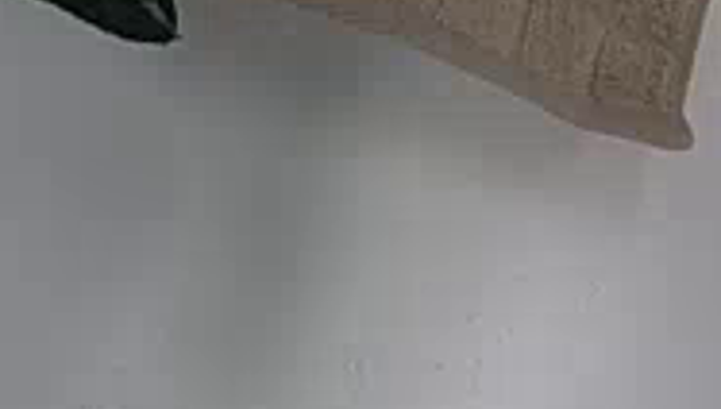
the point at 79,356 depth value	238 millimeters
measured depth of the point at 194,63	228 millimeters
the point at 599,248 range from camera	280 millimeters
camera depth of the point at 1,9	213 millimeters
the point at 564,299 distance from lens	281 millimeters
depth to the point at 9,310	229 millimeters
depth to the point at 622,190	277 millimeters
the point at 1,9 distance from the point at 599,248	187 millimeters
